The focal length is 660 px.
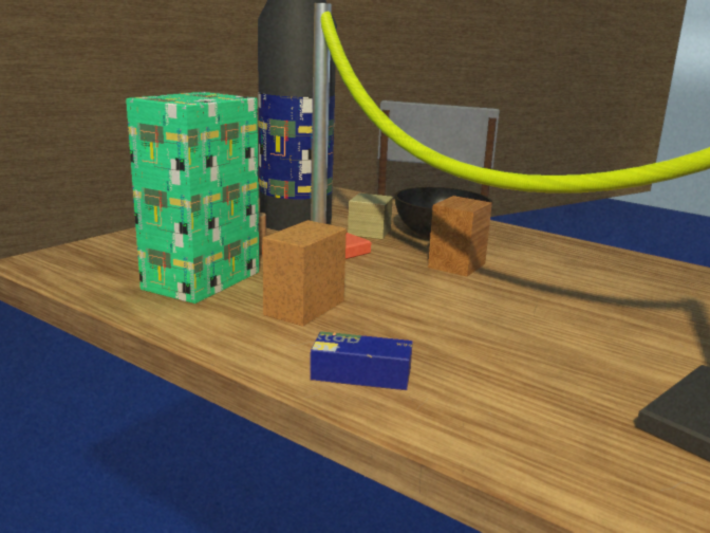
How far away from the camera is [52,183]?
2.72m

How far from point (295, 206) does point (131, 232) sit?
0.18 metres

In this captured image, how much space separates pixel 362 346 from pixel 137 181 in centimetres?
25.0

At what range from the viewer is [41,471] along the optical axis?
171.5 centimetres

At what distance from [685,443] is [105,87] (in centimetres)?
274.3

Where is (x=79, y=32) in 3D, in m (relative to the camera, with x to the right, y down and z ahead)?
(-1.051, -0.896, 2.610)

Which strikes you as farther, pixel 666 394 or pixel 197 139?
pixel 197 139

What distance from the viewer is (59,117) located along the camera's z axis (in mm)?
2663

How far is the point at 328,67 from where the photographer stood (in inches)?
25.32

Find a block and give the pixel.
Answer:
(459,235)

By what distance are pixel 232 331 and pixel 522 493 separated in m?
0.27

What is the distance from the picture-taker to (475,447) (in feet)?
1.28

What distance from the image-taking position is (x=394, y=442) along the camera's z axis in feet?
1.29

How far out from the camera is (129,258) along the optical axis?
0.68m

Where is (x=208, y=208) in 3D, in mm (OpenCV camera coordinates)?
(-123, -49, 569)

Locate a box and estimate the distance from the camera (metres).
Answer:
(303, 272), 0.526 metres

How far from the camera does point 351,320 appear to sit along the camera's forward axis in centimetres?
55.7
